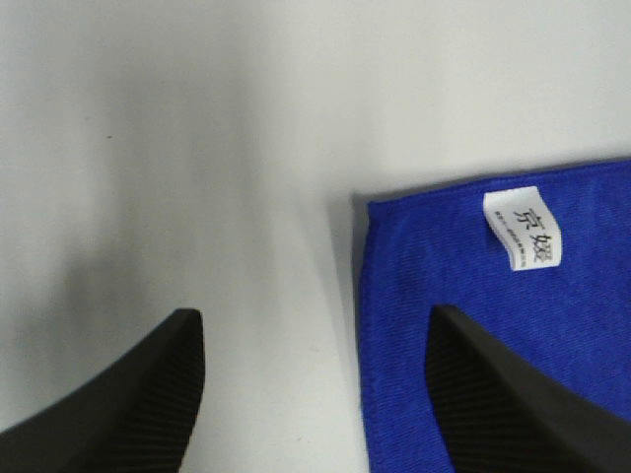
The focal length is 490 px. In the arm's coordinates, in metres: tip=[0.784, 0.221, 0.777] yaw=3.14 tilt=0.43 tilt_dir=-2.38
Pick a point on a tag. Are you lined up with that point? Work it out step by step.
Tag: pixel (522, 227)
Where the gripper would land: (263, 295)
Offset right in the picture ≈ 0.098 m
Offset up in the picture ≈ 0.024 m
Picture right, in the arm's axes = (cos(yaw), sin(yaw)) = (cos(3.14), sin(3.14)) = (-1.000, 0.002)
Picture up, in the arm's axes = (-sin(yaw), cos(yaw)) = (-0.002, -1.000)
Move = offset right * picture right + offset up * picture up = 0.098 * (-1.000, 0.002) + 0.024 * (-0.002, -1.000) = (-0.098, -0.024) m
Goal = tip + move = (0.784, 0.221) + (-0.098, -0.024) = (0.686, 0.197) m
Length of the move = sqrt((-0.098)^2 + (-0.024)^2) = 0.101 m
Lined up (within 0.02 m)? 0.101 >= 0.02, so no
